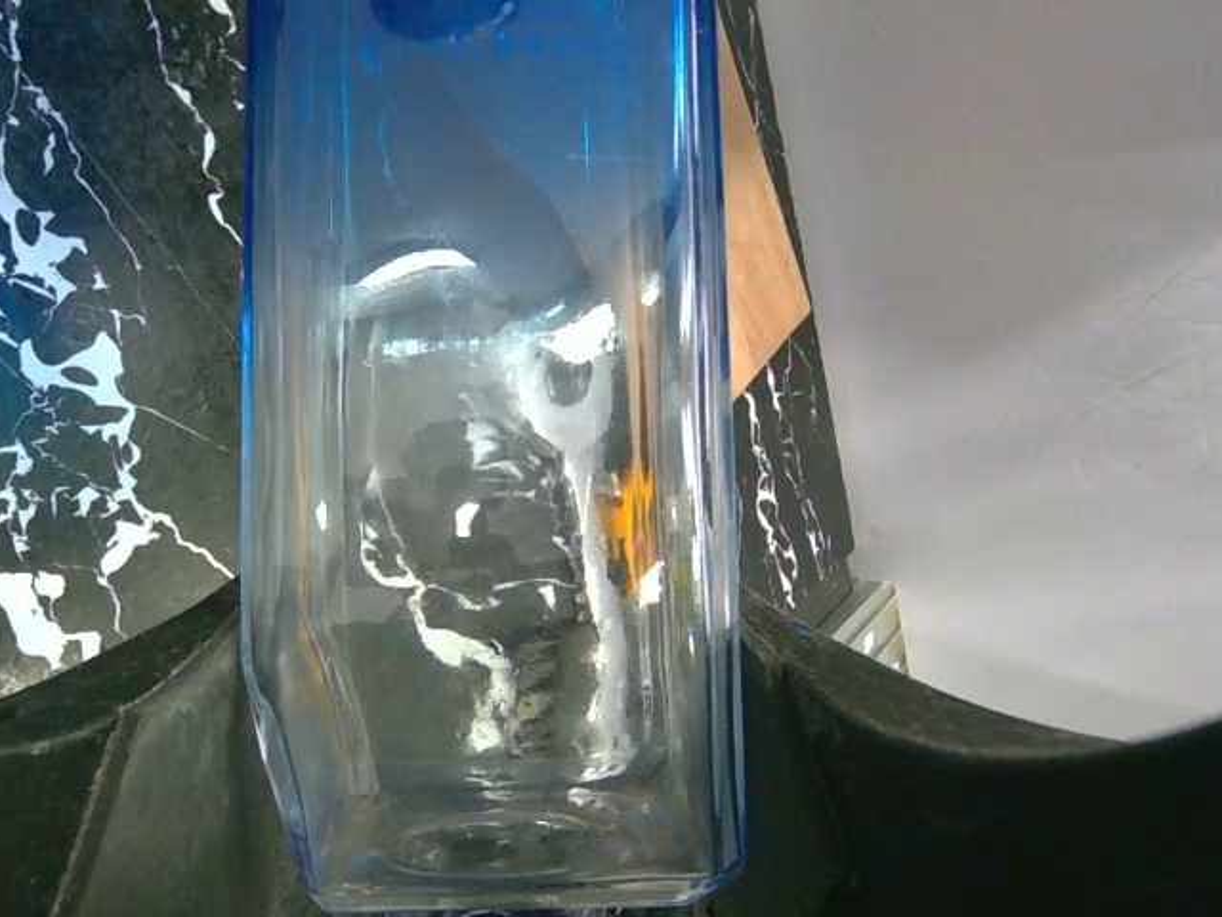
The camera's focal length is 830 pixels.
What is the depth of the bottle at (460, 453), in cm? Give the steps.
True span ≈ 5.7 cm
Edges: (245, 458), (730, 448)
Span in the image = √((730 - 245)² + (458 - 448)²) = 485 px
Depth = focal length · true span / span in the image = 830 · 5.7 / 485 = 9.8 cm
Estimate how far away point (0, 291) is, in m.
0.223
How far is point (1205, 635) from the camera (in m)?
0.515
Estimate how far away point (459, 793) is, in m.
0.092
